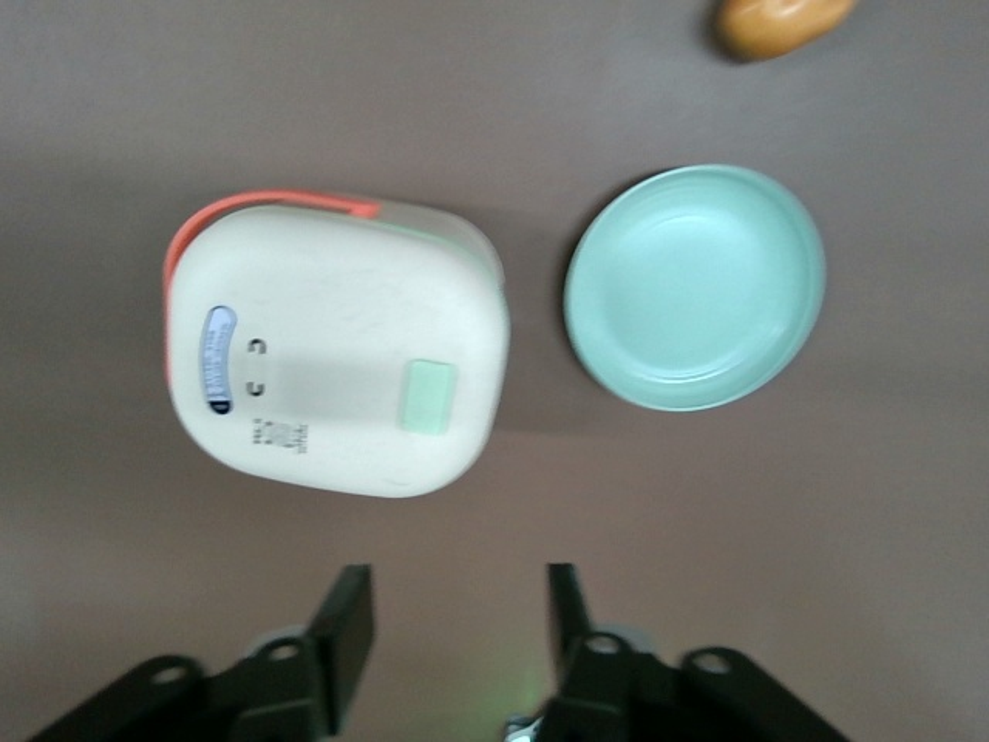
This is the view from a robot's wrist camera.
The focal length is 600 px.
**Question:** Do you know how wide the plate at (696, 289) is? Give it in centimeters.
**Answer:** 20.5 cm

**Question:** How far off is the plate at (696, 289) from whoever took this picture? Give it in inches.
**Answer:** 19.2 in

